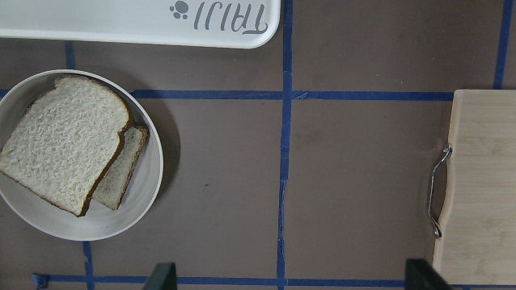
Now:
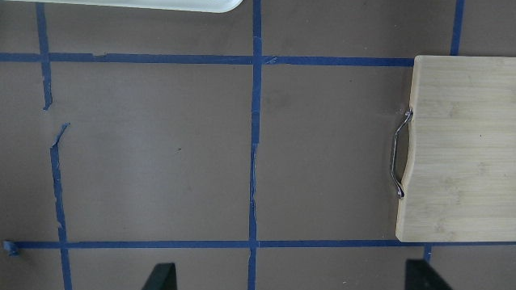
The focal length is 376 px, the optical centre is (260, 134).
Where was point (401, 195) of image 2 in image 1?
[438, 235]
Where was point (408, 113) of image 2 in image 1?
[446, 150]
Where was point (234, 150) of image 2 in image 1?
[263, 187]
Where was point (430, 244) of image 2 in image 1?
[469, 286]
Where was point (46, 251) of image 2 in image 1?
[73, 285]
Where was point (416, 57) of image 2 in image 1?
[456, 92]
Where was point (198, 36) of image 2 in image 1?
[226, 72]
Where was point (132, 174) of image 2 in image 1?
[158, 210]
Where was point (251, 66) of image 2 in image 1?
[280, 101]
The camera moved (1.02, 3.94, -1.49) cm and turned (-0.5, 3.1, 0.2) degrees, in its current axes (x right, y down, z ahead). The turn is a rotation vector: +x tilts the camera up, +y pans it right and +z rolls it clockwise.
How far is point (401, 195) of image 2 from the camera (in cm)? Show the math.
Same point in image 1: (438, 235)
Lens distortion: small
Corrected for the turn = (438, 235) rotated by (0.5, -3.1, -0.2) degrees = (414, 229)
Shift in y = 229 - 195 = 34 px
Pixels from centre = 229 - 134 = 95 px
Depth = (focal length * move down - pixels from centre * move ahead) / shift = (376 * 3.94 - 95 * (-1.49)) / 34 = (1481.44 - (-141.55)) / 34 = 1622.99 / 34 = 47.7 cm
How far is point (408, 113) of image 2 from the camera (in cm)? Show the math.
Same point in image 1: (446, 150)
Lens distortion: small
Corrected for the turn = (446, 150) rotated by (0.5, -3.1, -0.2) degrees = (421, 146)
Shift in y = 146 - 113 = 33 px
Pixels from centre = 146 - 134 = 12 px
Depth = (focal length * move down - pixels from centre * move ahead) / shift = (376 * 3.94 - 12 * (-1.49)) / 33 = (1481.44 - (-17.88)) / 33 = 1499.32 / 33 = 45.4 cm
